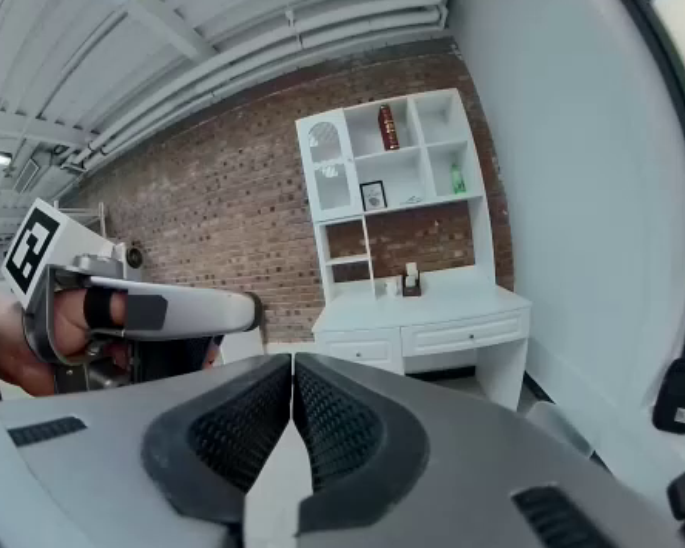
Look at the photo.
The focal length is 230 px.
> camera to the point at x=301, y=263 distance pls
173.1cm from the camera.
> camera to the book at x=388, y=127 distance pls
118.3cm from the camera.
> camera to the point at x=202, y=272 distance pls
185.1cm from the camera.
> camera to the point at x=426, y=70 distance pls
134.2cm from the camera.
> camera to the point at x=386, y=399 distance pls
8.0cm from the camera.
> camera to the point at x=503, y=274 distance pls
157.6cm from the camera.
